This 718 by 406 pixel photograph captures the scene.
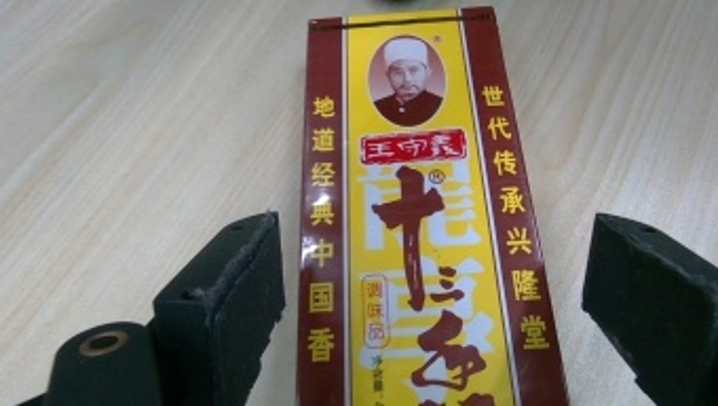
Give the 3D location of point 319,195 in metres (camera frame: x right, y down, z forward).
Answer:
(-0.010, -0.002, 0.120)

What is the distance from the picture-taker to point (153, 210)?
151 mm

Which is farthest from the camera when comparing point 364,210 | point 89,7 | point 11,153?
point 89,7

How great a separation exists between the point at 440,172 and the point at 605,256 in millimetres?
46

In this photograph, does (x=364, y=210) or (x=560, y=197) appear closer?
(x=364, y=210)

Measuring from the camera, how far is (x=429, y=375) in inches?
3.84

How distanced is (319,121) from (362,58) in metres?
0.025

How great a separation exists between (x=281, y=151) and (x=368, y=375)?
0.083 m

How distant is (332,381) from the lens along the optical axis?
0.100 meters

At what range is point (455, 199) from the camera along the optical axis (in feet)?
0.375

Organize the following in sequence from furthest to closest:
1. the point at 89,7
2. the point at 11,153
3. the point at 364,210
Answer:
the point at 89,7 → the point at 11,153 → the point at 364,210

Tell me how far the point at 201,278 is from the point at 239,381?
0.70 inches

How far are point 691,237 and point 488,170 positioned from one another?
0.224 feet

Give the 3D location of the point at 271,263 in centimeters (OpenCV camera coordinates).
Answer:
(-1.6, 1.2, 8.9)

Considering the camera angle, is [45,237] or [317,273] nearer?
[317,273]

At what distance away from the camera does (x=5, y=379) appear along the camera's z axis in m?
0.134

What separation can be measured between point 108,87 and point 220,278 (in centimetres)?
13.6

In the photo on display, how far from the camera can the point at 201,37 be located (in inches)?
7.15

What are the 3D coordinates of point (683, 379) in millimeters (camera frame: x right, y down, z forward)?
(50, 27, 66)

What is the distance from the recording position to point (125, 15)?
0.191 meters

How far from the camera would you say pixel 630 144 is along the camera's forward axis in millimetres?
142

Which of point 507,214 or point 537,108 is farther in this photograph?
point 537,108

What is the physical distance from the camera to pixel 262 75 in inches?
6.70
